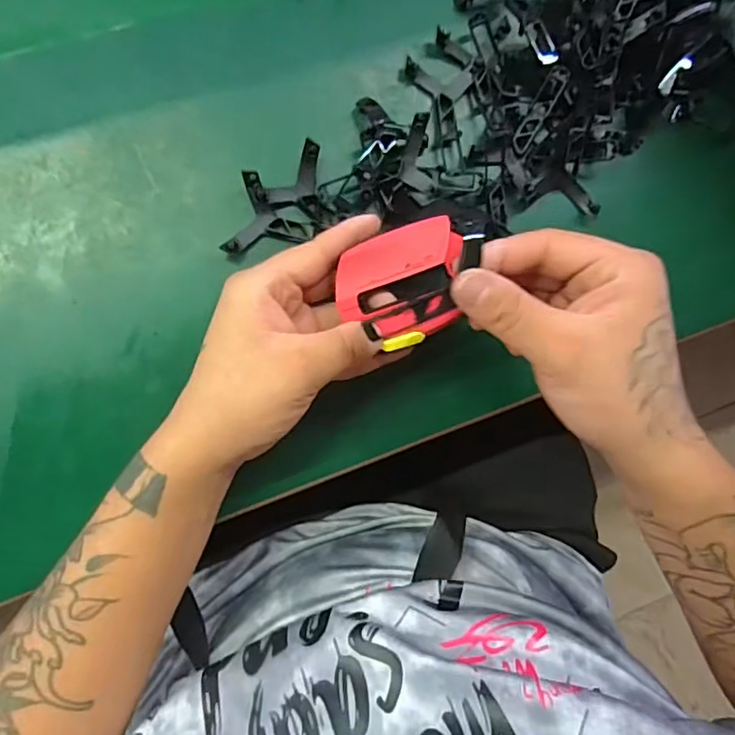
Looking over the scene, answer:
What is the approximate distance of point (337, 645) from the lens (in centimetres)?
31.2

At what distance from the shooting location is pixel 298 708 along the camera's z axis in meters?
0.293

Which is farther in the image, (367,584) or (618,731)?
(367,584)

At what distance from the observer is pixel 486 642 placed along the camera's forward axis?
1.032 feet

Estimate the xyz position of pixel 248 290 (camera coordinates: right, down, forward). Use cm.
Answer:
(-6.1, -3.9, 29.5)

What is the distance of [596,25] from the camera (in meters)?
0.364

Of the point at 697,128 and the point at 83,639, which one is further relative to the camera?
the point at 697,128

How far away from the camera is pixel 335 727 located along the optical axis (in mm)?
284

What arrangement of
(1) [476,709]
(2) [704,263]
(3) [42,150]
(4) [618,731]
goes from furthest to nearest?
(2) [704,263] → (3) [42,150] → (1) [476,709] → (4) [618,731]

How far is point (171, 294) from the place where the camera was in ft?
1.153

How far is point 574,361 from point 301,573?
9.20 inches

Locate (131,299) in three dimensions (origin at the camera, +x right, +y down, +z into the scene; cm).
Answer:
(-14.3, -4.1, 34.7)

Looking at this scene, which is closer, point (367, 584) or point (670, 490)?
point (670, 490)

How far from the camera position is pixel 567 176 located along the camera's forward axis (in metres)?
0.379

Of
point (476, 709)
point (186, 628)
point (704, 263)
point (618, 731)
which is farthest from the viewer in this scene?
point (704, 263)

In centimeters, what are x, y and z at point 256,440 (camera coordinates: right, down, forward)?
(-5.6, 3.7, 29.2)

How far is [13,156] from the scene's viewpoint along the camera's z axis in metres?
0.336

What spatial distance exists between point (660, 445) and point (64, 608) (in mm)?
298

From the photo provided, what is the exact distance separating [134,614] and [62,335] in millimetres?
164

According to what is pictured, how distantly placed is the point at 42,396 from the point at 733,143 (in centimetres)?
47.5

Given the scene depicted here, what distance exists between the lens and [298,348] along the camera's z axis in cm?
28.8

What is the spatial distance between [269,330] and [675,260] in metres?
0.302

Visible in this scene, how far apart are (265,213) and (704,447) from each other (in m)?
0.272
